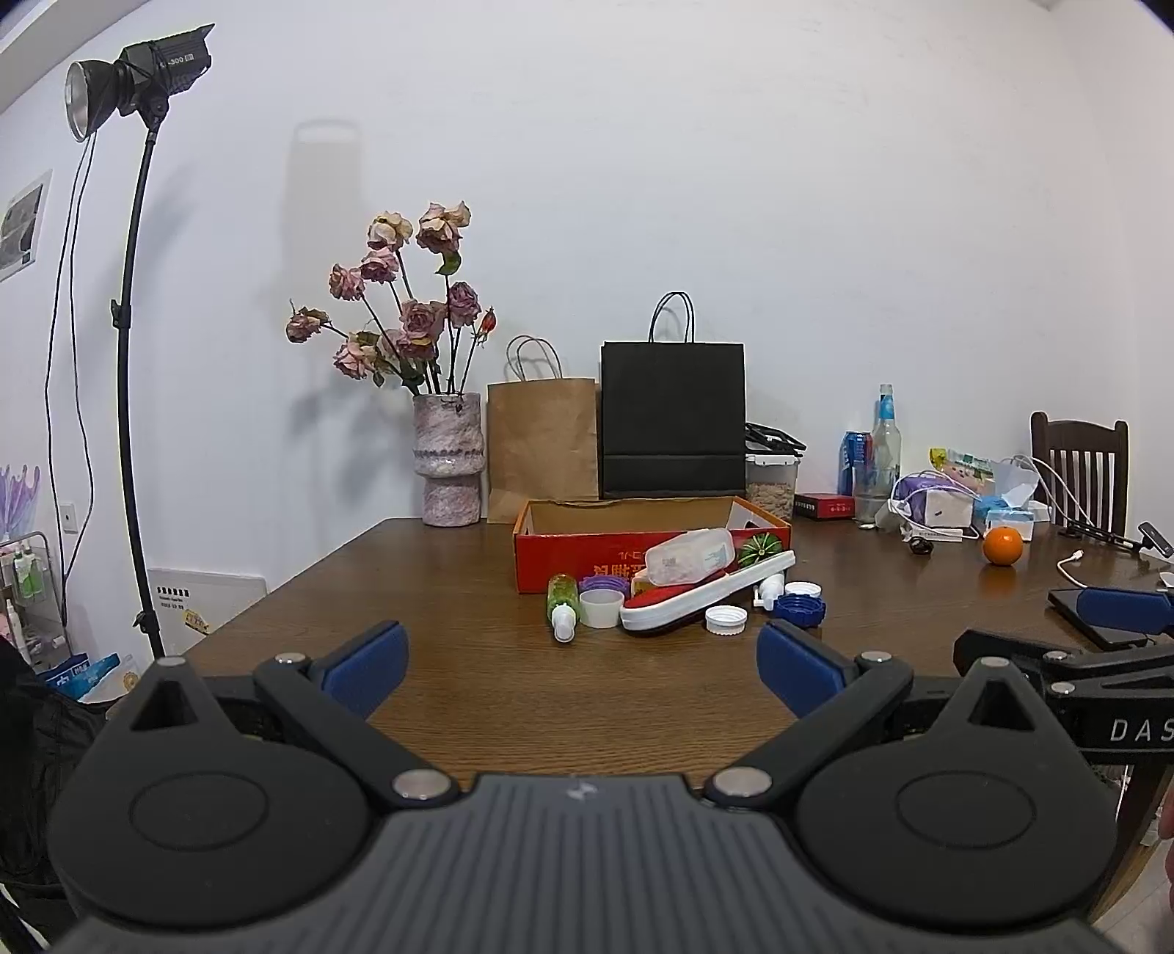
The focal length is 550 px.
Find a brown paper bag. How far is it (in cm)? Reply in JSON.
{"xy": [540, 425], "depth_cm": 98.9}
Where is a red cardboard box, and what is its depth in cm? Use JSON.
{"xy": [588, 538], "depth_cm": 60.7}
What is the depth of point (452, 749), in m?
0.322
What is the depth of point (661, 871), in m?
0.045
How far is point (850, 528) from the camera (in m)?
0.878
